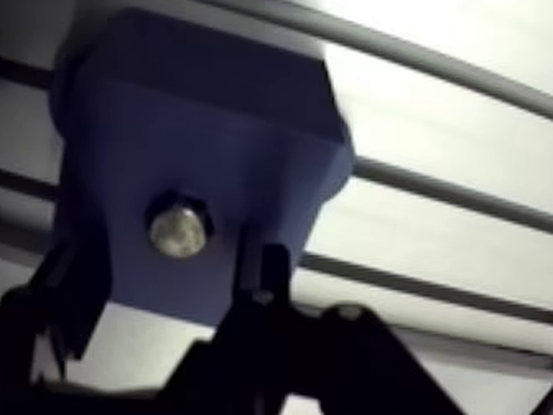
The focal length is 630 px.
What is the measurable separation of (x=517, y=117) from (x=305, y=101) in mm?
104

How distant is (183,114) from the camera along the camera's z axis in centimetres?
16.4

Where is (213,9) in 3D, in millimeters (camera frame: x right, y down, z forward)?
(-23, -71, 219)

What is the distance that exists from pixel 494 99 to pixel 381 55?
5.0 cm

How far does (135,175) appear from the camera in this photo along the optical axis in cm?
17.3

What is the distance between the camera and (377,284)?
0.937 ft

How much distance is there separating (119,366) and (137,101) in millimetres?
176

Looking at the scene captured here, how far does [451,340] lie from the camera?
0.991 ft

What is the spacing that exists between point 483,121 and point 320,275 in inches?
3.89

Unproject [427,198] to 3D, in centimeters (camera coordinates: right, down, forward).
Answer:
(6.3, -0.4, 26.0)

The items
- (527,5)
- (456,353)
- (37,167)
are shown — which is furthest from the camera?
(456,353)

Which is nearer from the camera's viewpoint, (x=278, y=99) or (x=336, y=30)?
(x=278, y=99)

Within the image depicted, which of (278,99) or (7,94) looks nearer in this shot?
(278,99)

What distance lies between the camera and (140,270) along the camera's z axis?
18.9 cm

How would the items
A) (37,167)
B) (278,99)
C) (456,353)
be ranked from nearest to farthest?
(278,99) → (37,167) → (456,353)

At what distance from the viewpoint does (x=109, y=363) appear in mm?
296

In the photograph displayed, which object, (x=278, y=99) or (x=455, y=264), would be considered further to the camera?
(x=455, y=264)

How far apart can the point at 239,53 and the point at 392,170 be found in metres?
0.090

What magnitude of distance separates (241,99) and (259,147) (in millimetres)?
15

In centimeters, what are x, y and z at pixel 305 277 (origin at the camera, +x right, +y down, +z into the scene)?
(1.3, 3.1, 28.1)

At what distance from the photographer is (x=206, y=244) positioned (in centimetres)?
18.3

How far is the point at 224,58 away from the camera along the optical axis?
7.77 inches

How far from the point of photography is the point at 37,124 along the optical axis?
24.1 cm
